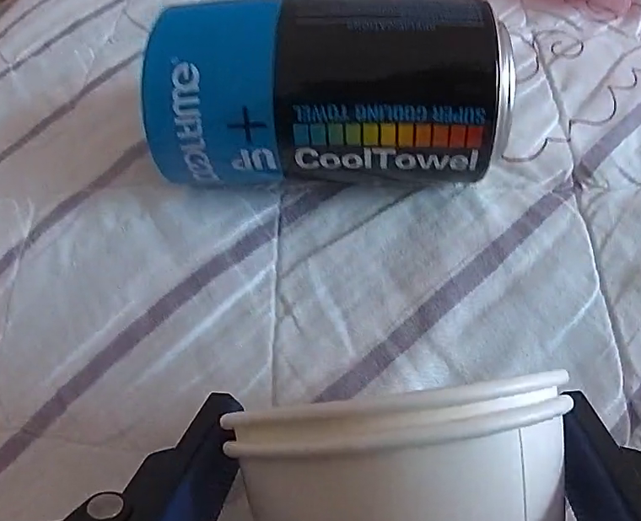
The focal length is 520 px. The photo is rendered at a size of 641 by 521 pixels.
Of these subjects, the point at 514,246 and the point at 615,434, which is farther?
the point at 514,246

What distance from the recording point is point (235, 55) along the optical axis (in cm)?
14.2

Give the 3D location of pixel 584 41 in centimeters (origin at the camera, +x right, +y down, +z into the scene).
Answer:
(12.2, -10.6, 20.8)

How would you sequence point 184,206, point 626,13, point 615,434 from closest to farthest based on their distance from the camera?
point 615,434, point 184,206, point 626,13

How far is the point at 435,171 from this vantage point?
0.158m

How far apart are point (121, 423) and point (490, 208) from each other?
0.143m

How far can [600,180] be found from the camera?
172 millimetres

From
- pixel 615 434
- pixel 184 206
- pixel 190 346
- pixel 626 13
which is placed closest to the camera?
pixel 615 434

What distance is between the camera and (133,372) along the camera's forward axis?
0.525ft

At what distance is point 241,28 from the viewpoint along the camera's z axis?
143mm

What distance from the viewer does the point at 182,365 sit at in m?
0.159

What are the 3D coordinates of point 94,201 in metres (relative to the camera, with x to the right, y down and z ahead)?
(-0.092, -0.024, 0.195)

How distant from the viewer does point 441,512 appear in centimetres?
7.6

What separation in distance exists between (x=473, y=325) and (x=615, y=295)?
0.165ft

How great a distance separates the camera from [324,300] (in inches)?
6.49

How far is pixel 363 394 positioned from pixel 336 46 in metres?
0.100

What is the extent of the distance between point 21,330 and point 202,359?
7.7cm

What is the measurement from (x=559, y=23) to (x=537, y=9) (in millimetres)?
14

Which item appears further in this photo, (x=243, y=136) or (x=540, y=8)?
(x=540, y=8)

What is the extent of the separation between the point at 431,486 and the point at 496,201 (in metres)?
0.122

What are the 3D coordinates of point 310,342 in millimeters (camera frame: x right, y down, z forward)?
(-3, 25, 158)

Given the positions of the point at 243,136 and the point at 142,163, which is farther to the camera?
the point at 142,163

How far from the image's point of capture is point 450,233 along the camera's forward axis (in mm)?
171
